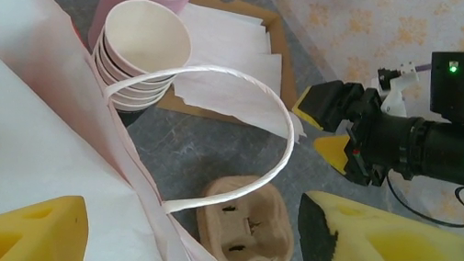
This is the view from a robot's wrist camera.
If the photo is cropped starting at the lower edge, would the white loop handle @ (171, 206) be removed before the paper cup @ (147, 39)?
yes
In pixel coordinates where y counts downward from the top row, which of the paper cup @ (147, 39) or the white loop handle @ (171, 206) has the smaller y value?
the paper cup
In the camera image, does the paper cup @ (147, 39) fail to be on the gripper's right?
yes
